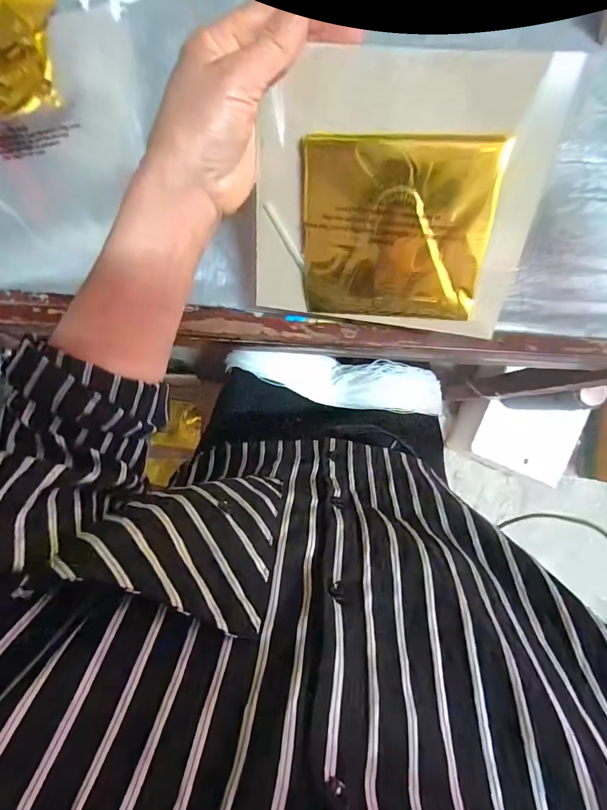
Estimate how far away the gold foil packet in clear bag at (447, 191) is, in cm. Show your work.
Edge pixels: (255, 186), (544, 186)
Physical size ≈ 20.5 cm
Size in the image = 544 - 255 = 289 px
Focal length ≈ 380 px
Distance from the camera = focal length * physical size / size in the image = 380 * 20.5 / 289 = 27.0 cm
